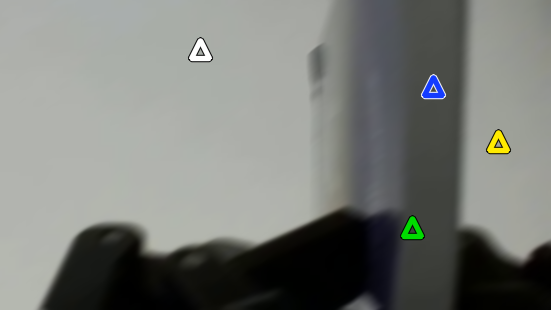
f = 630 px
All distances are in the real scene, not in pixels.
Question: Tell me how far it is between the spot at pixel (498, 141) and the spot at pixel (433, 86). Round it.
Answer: Approximately 66 centimetres.

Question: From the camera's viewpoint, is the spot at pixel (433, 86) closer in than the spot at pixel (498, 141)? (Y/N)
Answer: Y.

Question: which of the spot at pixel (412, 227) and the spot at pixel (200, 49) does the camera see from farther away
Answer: The spot at pixel (200, 49).

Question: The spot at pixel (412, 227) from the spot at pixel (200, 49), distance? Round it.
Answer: Approximately 60 centimetres.

